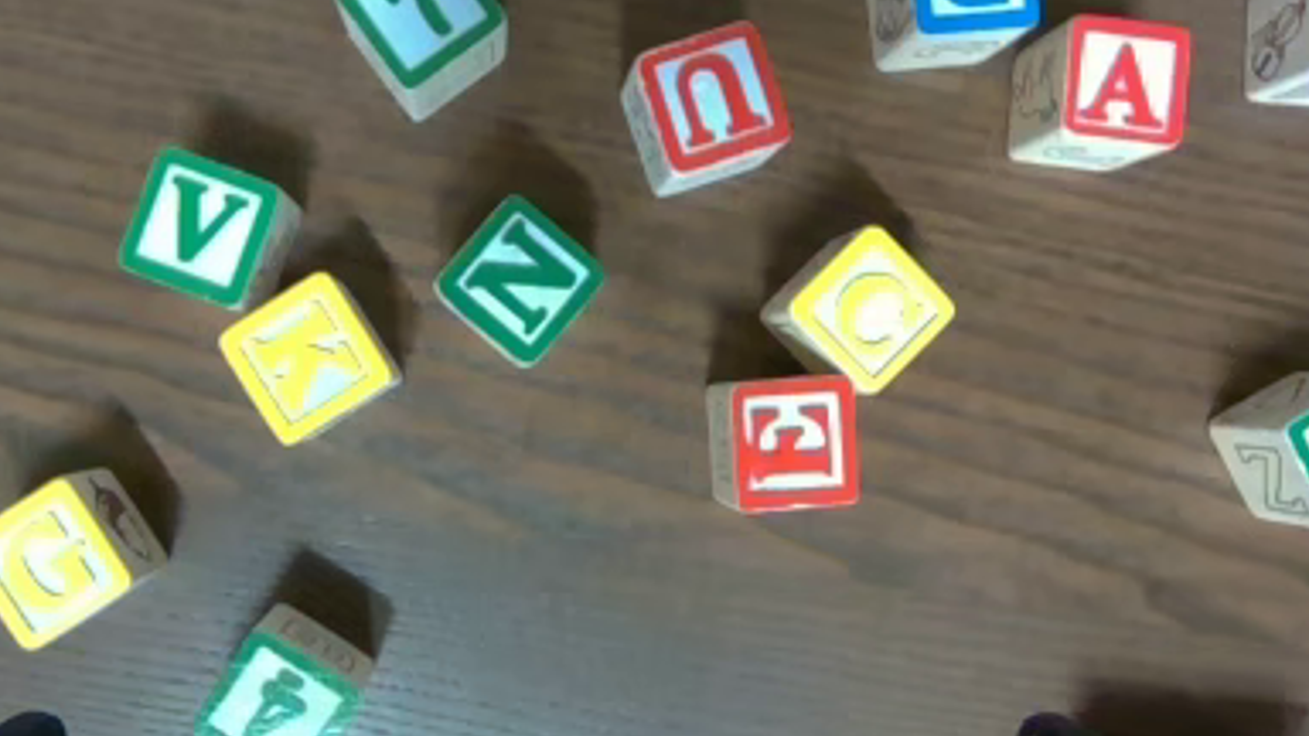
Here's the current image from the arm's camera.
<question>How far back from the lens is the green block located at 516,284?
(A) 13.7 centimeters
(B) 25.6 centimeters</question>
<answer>(B)</answer>
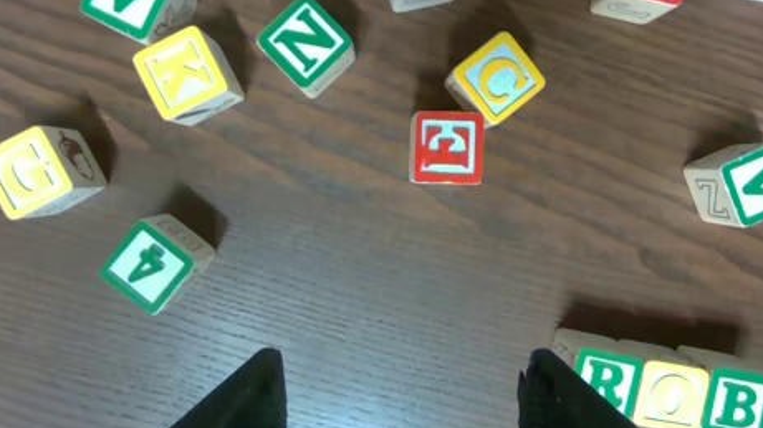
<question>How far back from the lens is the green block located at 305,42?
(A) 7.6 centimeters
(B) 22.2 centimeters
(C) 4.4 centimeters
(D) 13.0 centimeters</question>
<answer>(B)</answer>
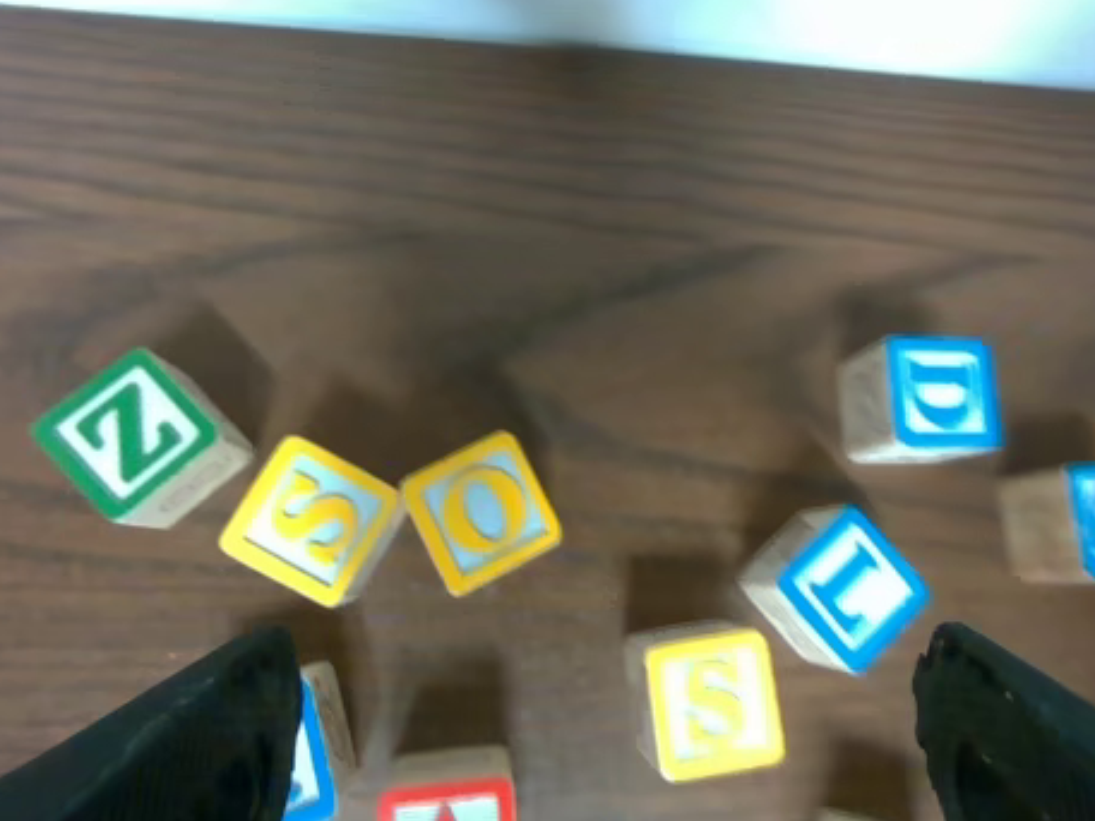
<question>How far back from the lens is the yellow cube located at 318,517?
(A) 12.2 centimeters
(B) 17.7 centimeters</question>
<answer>(B)</answer>
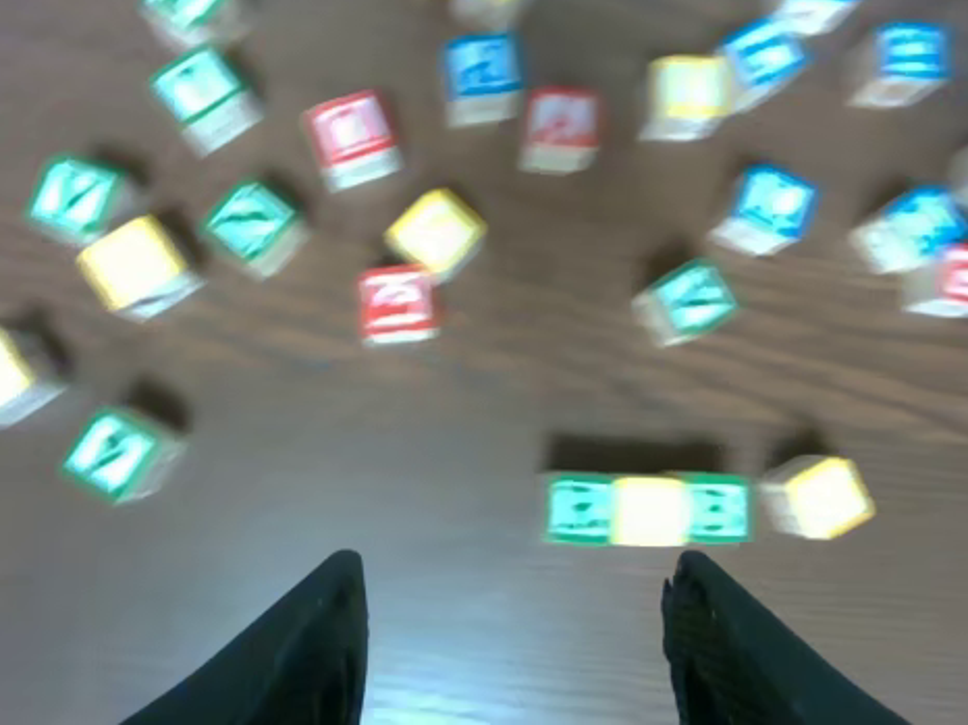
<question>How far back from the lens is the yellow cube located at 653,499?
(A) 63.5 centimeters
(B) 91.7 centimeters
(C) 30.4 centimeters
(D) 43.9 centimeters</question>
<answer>(C)</answer>
